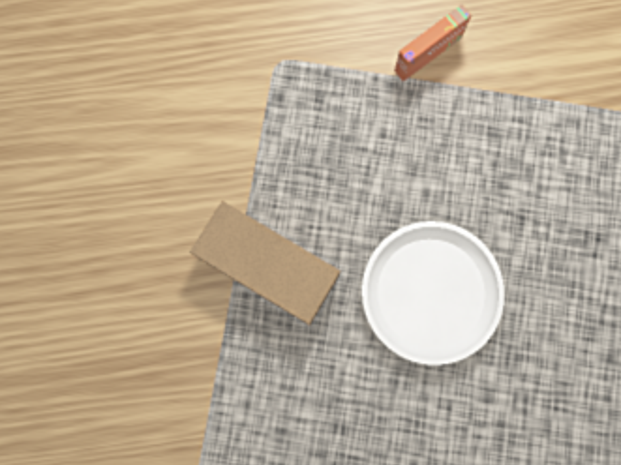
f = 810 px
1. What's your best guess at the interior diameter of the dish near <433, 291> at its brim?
around 4.7 in
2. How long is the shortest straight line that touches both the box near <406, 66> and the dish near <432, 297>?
around 5.6 in
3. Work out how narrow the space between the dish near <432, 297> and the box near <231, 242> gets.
around 0.9 in
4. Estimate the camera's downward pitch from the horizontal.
around 82 deg
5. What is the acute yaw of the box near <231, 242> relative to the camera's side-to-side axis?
around 31 deg
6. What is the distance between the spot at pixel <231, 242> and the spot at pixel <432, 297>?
around 7.5 in
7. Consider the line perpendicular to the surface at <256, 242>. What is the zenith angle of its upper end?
around 0 deg
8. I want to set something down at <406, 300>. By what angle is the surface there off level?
around 0 deg
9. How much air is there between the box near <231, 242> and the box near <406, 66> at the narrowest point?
around 7.7 in
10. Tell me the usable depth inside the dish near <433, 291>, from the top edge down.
around 0.6 in
